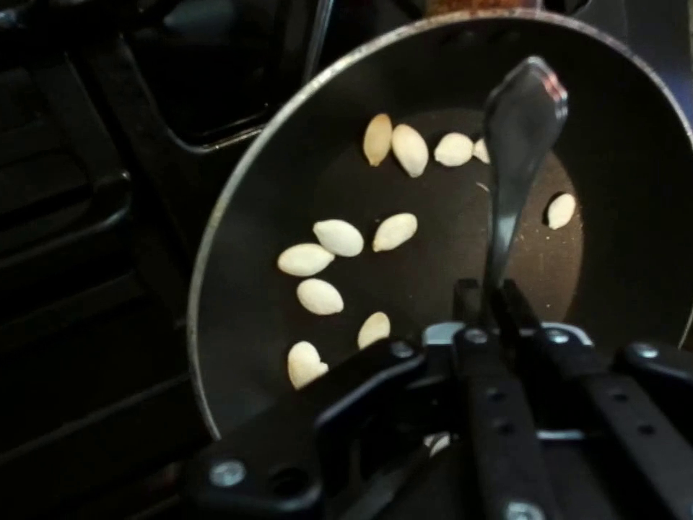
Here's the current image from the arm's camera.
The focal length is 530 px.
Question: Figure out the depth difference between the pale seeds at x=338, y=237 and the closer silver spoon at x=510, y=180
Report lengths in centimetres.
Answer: The gap is 5.5 cm.

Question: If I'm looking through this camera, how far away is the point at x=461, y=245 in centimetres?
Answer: It's about 21.6 cm away.

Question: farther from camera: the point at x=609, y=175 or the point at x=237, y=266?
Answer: The point at x=609, y=175 sits farther back.

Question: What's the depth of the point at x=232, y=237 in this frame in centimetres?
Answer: Roughly 17.4 cm.

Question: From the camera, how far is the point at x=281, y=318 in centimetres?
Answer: Its depth is about 20.2 cm.

